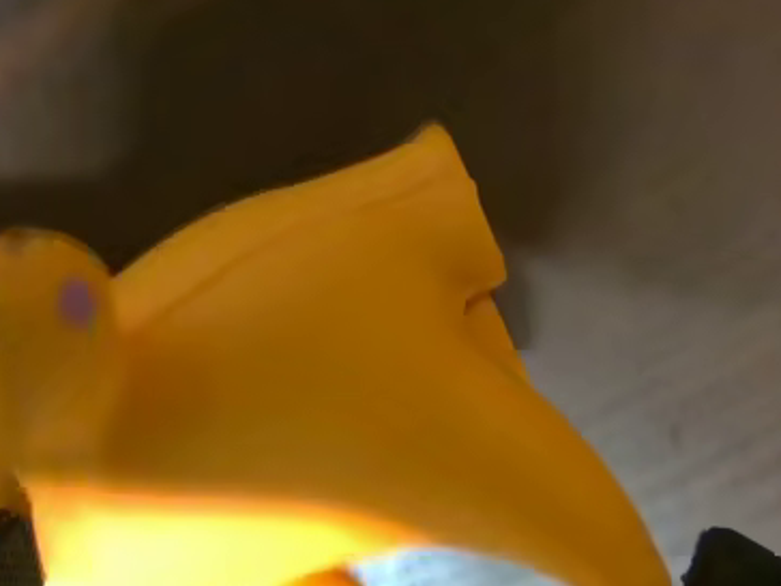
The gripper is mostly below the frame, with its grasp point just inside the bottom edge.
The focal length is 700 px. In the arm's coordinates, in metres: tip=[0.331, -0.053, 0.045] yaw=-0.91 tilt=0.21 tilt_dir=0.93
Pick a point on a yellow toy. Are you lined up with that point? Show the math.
Yellow toy: pixel (284, 353)
Where the gripper would land: (372, 422)
Offset right in the image: about -0.013 m
Offset up in the image: about 0.025 m
Image right, in the arm's axes = (cos(yaw), sin(yaw)) = (cos(-0.91), sin(-0.91)) = (0.614, -0.790)
Image up, in the arm's axes = (-sin(yaw), cos(yaw)) = (0.790, 0.614)
Move = offset right * image right + offset up * image up = -0.013 * (0.614, -0.790) + 0.025 * (0.790, 0.614) = (0.012, 0.026) m
New position = tip + move = (0.331, -0.053) + (0.012, 0.026) = (0.343, -0.027) m
Distance to move = sqrt(0.012^2 + 0.026^2) = 0.029 m
Lined up (within 0.02 m)? 0.029 >= 0.02, so no
